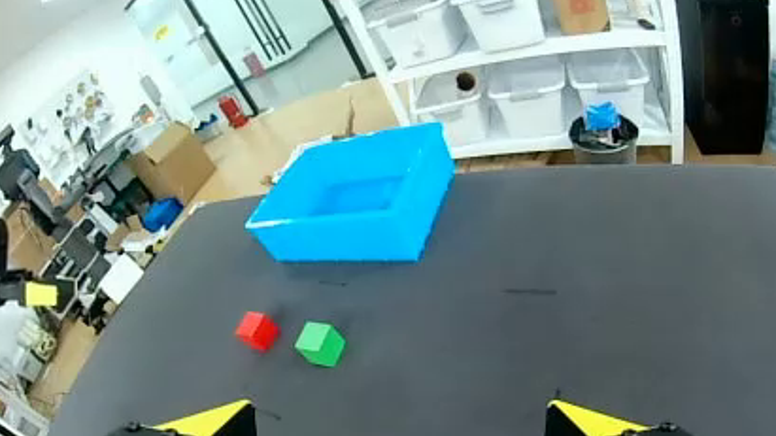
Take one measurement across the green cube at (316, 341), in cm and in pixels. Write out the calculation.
True span ≈ 4.2 cm
Endpoints: (301, 334), (342, 354)
Apparent span = √((342 - 301)² + (354 - 334)²) = 46 px
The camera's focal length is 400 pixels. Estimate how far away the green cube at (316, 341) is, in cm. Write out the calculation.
Distance from the camera = focal length · true span / apparent span = 400 · 4.2 / 46 = 36.5 cm
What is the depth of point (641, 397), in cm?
23.7
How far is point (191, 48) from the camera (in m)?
3.41
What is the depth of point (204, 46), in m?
3.39
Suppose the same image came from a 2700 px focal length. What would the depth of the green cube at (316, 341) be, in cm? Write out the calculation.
Distance from the camera = focal length · true span / apparent span = 2700 · 4.2 / 46 = 246.5 cm
